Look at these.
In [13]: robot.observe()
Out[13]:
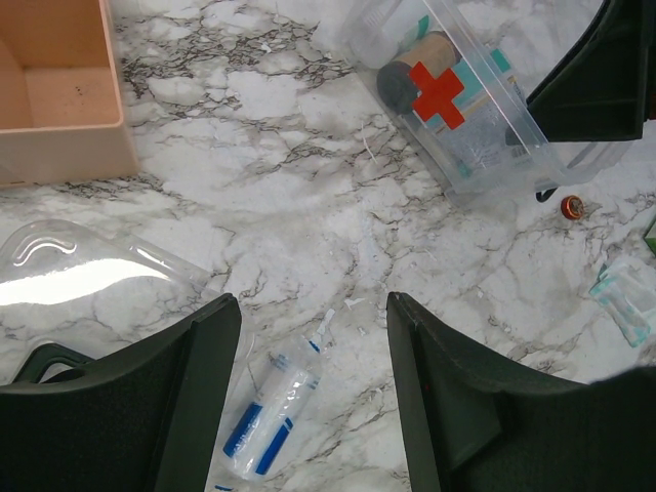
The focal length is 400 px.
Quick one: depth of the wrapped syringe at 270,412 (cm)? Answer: Roughly 27.3 cm.
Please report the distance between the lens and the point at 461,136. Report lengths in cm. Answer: About 31.9 cm.
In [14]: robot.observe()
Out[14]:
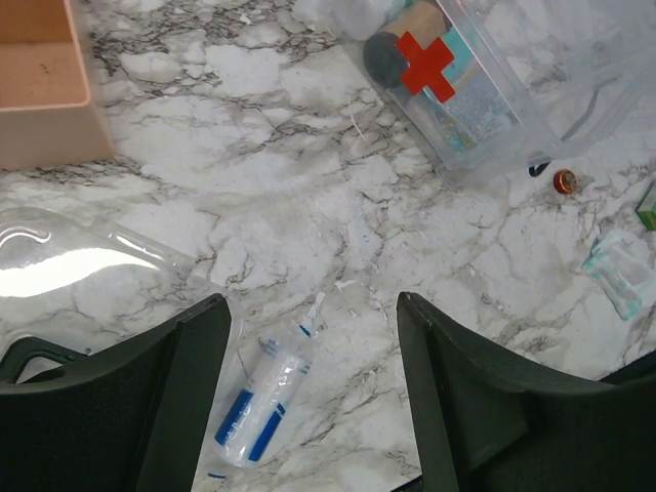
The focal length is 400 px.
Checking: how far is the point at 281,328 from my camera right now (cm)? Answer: 30.5 cm.
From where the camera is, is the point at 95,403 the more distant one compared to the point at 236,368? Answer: no
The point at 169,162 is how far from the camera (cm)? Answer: Looks like 28.6 cm.
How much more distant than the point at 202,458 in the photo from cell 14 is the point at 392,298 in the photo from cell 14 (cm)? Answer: It's 6.2 cm deeper.
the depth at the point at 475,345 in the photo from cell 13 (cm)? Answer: 9.3 cm or so.
